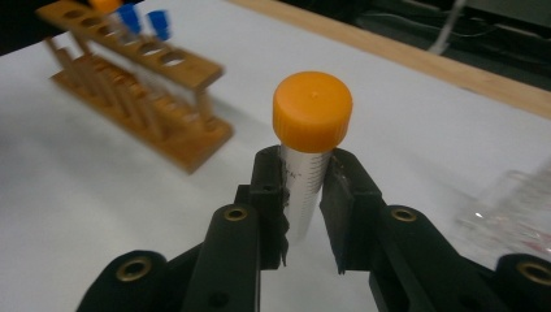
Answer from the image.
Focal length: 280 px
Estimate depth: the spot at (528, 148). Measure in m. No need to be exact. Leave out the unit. 0.29
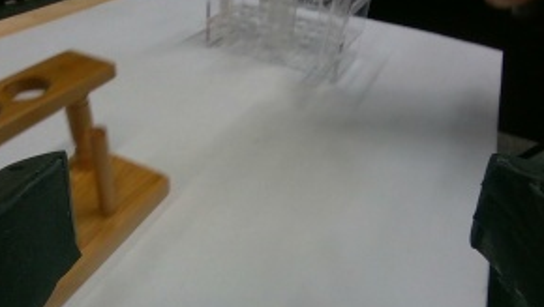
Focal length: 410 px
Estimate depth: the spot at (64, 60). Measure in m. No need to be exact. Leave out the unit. 0.22
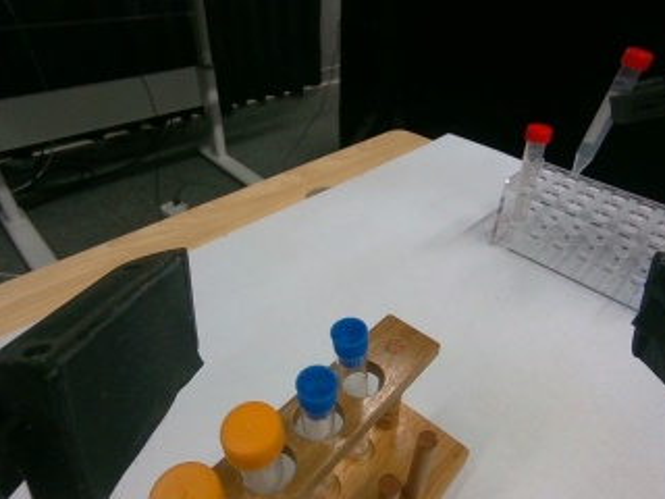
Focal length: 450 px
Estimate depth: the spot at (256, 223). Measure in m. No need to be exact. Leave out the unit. 0.48
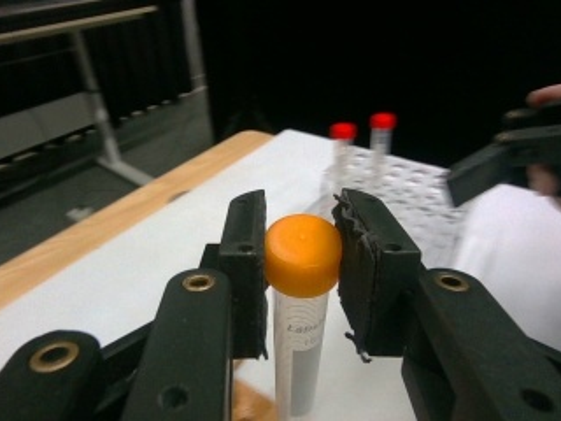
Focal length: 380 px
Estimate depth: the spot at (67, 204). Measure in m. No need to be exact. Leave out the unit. 1.62
